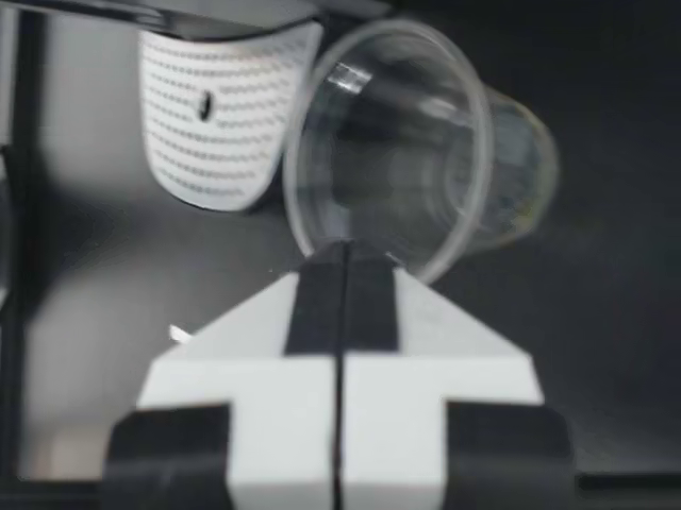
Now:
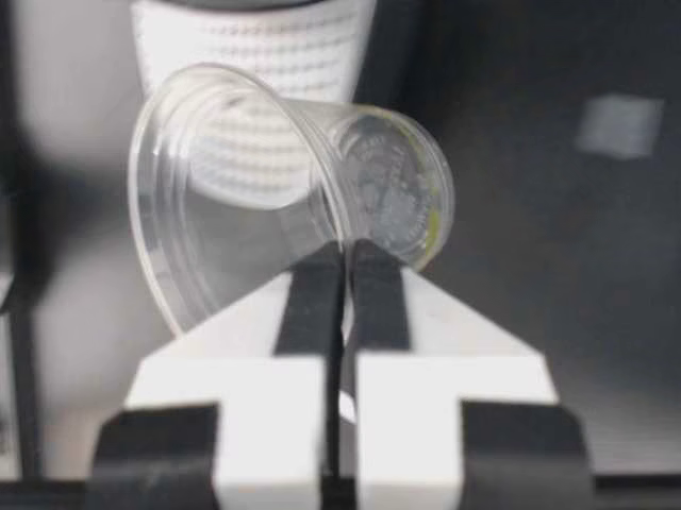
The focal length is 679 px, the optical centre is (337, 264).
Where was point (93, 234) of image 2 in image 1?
[87, 250]
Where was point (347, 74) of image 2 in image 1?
[298, 92]
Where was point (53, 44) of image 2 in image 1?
[74, 79]
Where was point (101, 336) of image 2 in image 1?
[84, 347]
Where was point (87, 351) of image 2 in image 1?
[70, 363]
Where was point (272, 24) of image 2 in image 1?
[245, 51]
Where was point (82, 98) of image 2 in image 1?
[92, 126]
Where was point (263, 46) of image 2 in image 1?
[236, 70]
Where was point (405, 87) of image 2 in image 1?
hidden
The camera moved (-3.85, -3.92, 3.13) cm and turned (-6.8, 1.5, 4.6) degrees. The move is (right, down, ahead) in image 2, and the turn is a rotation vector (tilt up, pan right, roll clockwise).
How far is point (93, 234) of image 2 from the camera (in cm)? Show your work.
Match in image 1: (87, 250)
Lens distortion: small
Corrected for the turn = (87, 250) rotated by (6.8, -1.5, -4.6) degrees = (61, 190)
Shift in y = 190 - 234 = -44 px
Pixels from centre = 190 - 264 = -74 px
Depth = (focal length · move down - pixels from centre · move ahead) / shift = (679 · (-3.92) - (-74) · 3.13) / (-44) = (-2661.68 - (-231.62)) / (-44) = -2430.06 / (-44) = 55.2 cm
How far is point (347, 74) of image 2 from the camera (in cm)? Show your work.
Match in image 1: (298, 92)
Lens distortion: small
Corrected for the turn = (298, 92) rotated by (6.8, -1.5, -4.6) degrees = (261, 7)
Shift in x = 261 - 347 = -86 px
Pixels from centre = 261 - 337 = -76 px
Depth = (focal length · move right - pixels from centre · move ahead) / shift = (679 · (-3.85) - (-76) · 3.13) / (-86) = (-2614.15 - (-237.88)) / (-86) = -2376.27 / (-86) = 27.6 cm
